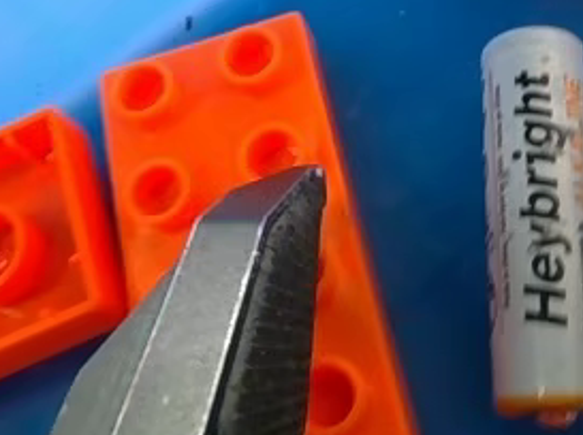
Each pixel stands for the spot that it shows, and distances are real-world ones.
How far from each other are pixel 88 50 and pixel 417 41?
0.05 m

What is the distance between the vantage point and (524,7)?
11.7 centimetres

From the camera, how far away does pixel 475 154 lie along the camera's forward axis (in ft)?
0.37

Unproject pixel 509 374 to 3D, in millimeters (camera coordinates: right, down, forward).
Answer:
(25, 18, 95)

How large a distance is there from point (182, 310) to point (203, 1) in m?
0.07

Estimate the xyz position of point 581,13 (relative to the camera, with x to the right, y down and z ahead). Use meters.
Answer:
(0.041, -0.029, 0.114)

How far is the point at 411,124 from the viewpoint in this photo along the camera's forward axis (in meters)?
0.12

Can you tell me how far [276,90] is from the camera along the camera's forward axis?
0.379ft

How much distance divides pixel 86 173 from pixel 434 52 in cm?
5.2

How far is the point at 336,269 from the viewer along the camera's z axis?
0.11 metres

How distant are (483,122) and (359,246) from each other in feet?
0.08

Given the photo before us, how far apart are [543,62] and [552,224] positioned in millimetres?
22

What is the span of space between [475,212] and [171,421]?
0.193 ft

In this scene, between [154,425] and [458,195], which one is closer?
[154,425]

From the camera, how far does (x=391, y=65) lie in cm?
12.0

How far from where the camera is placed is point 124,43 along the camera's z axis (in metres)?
0.13

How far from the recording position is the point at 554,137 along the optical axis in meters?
0.10

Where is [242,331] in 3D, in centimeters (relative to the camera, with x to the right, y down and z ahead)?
(-0.4, 0.9, 7.0)

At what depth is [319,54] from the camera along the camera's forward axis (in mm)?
124
